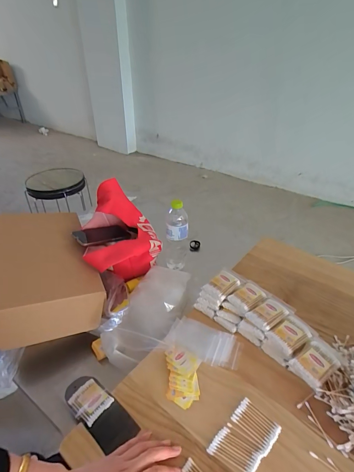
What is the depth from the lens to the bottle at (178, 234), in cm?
83.8
